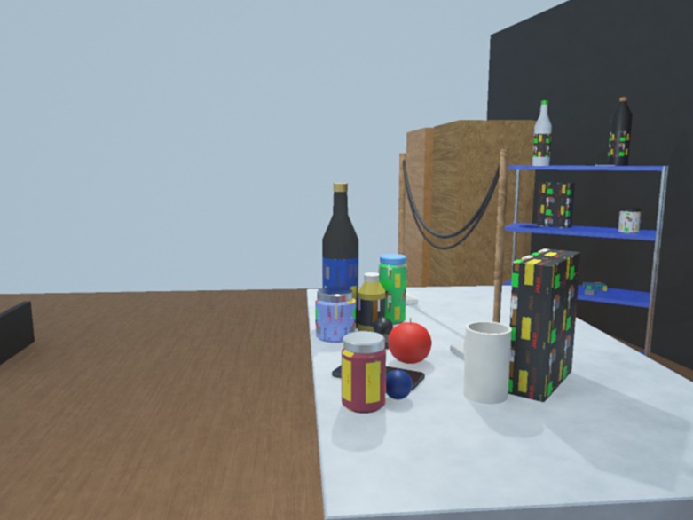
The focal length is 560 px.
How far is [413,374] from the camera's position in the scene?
900 mm

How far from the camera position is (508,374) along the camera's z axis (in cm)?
82.6

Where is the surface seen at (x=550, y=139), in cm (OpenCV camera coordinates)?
(96.8, -57.0, 267.3)

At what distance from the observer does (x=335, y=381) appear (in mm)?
895

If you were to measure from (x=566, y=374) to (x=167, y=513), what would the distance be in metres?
1.662

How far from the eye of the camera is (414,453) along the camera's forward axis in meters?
0.673

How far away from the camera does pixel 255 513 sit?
6.640ft

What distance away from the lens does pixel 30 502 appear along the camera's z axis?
2.086 m

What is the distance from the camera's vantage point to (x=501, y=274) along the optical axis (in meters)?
0.974

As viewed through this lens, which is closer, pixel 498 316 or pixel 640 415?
pixel 640 415

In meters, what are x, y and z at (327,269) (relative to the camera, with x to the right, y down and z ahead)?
(-0.038, 0.019, 1.143)

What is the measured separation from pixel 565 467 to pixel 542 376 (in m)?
0.184

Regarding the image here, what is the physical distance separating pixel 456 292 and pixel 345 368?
789mm

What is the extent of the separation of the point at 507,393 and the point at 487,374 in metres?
0.059

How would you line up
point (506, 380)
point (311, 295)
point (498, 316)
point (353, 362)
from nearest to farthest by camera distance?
point (353, 362) → point (506, 380) → point (498, 316) → point (311, 295)

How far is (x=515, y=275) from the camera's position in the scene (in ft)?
2.672

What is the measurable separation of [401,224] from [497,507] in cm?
87.7

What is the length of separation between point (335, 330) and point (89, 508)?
5.075ft

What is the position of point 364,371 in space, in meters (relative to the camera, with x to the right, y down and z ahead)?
(0.024, 0.151, 0.763)

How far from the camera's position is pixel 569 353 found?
2.977ft

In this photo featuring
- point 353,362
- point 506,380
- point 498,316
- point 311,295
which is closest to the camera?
point 353,362

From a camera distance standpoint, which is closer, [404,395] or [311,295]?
[404,395]
